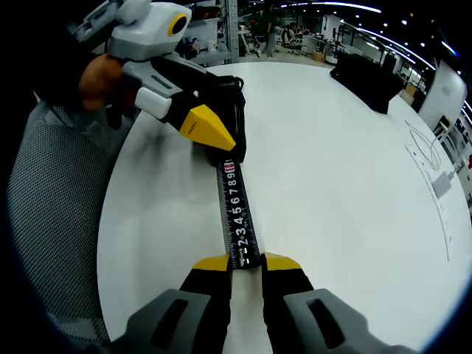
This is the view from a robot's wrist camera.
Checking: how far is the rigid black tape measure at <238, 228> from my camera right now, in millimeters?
125 millimeters.
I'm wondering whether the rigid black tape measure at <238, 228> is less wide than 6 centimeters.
Yes.
